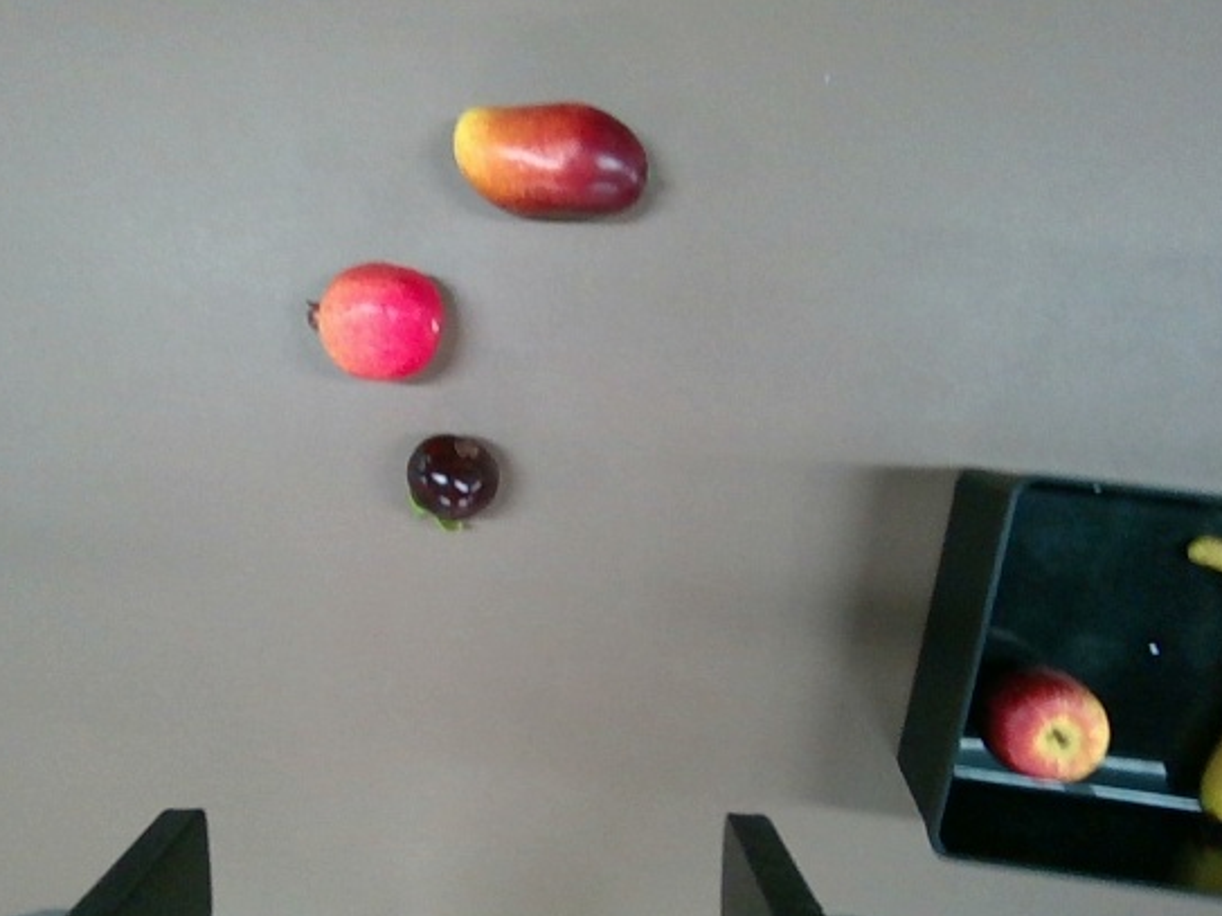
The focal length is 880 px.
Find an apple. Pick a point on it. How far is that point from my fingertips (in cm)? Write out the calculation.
Where the fingertips would meet: at (465, 859), depth ~ 16.4 cm
Apple: at (1049, 728), depth ~ 54.3 cm
Forward = object depth - fingertip depth = 54.3 - 16.4 = 37.9 cm
Right of the fingertips ~ 34.2 cm
Down from the fingertips ~ 6.2 cm
Total distance = sqrt(forward**2 + right**2 + down**2) = sqrt(37.9**2 + 34.2**2 + 6.2**2) = 51.4 cm
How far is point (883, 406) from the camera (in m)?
0.579
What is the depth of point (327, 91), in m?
0.577
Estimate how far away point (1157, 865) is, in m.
0.533
